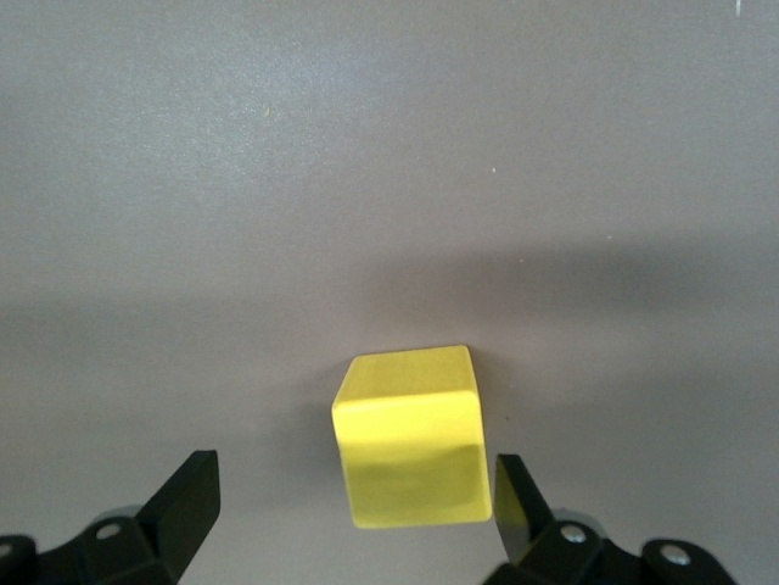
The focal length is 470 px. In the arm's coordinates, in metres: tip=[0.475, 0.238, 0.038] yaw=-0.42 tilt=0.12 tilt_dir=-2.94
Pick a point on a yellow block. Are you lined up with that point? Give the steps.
Yellow block: at (414, 440)
Spot straight below the gripper: (361, 466)
Offset right in the image: about 0.019 m
Offset up in the image: about 0.016 m
Image right, in the arm's axes = (cos(yaw), sin(yaw)) = (cos(-0.42), sin(-0.42)) = (0.913, -0.408)
Image up, in the arm's axes = (-sin(yaw), cos(yaw)) = (0.408, 0.913)
Move = offset right * image right + offset up * image up = 0.019 * (0.913, -0.408) + 0.016 * (0.408, 0.913) = (0.024, 0.007) m
Goal = tip + move = (0.475, 0.238) + (0.024, 0.007) = (0.499, 0.245) m
Distance to move = sqrt(0.024^2 + 0.007^2) = 0.025 m
Lined up (within 0.02 m)? 0.025 >= 0.02, so no
